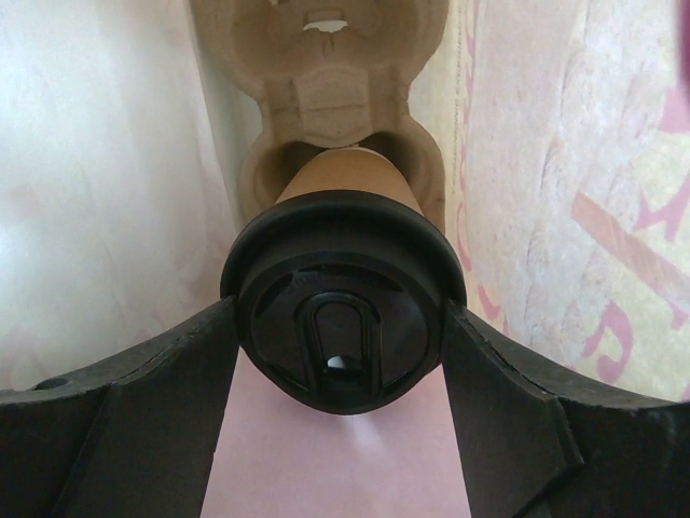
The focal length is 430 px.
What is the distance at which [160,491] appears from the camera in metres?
0.089

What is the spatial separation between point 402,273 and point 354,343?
0.117ft

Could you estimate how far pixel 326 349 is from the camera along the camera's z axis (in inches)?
5.85

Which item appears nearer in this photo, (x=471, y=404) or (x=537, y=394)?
(x=537, y=394)

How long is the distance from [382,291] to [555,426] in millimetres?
72

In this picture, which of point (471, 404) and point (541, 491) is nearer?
point (541, 491)

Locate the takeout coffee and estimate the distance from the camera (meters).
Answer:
(343, 324), 0.140 meters

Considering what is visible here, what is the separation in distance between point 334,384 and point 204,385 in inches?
2.24

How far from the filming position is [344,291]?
13.0 centimetres

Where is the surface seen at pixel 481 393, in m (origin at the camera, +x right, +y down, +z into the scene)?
(0.030, 0.032, 0.099)

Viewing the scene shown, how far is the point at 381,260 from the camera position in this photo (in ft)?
0.398

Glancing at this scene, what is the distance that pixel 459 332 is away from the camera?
0.388 feet

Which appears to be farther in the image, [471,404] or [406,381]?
[406,381]

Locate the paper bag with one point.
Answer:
(107,194)

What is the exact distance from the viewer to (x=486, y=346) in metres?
0.098

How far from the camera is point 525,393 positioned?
0.239ft

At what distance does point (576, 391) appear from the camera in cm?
7.1

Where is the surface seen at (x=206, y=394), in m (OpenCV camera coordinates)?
(-0.040, 0.037, 0.114)

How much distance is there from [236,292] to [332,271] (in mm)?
38
